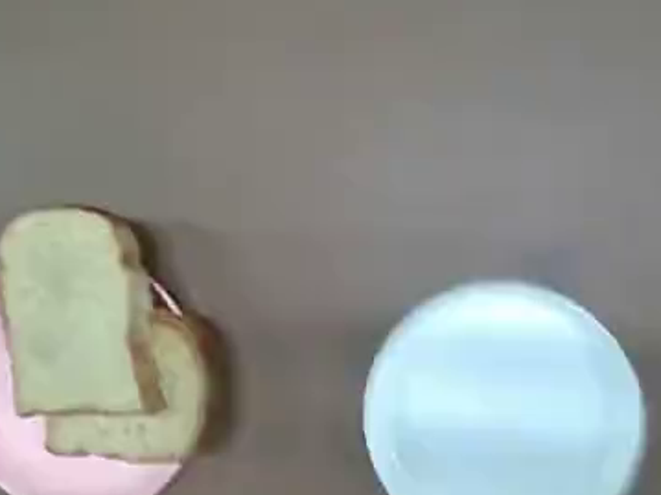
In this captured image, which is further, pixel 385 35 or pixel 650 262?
pixel 385 35

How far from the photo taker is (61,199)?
1.832ft

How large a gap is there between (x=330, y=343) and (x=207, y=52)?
22.4 centimetres

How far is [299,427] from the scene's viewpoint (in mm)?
514

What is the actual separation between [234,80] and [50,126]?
0.479 feet

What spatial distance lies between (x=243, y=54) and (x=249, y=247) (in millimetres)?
136

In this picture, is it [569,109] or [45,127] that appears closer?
[569,109]

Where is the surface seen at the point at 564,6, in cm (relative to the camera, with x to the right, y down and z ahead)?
(15.5, -15.9, 47.0)

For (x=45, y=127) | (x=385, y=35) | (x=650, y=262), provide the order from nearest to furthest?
(x=650, y=262), (x=385, y=35), (x=45, y=127)

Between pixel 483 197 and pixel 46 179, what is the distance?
324 millimetres

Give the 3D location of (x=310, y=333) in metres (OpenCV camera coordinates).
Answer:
(-0.014, 0.062, 0.512)

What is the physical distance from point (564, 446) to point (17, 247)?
40.1 centimetres

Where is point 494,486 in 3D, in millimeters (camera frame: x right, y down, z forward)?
(113, 165, 470)

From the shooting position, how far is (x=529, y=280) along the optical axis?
47.4 cm

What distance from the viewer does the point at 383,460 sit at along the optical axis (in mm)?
482

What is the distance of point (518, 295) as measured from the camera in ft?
1.526

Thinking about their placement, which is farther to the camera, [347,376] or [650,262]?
[347,376]

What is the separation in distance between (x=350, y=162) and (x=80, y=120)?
0.206 metres

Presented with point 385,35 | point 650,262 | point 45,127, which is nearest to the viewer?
point 650,262

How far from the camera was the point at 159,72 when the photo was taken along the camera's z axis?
21.23 inches

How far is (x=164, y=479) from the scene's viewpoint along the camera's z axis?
19.98 inches

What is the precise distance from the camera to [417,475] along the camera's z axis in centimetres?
48.1

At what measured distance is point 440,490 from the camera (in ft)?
1.567
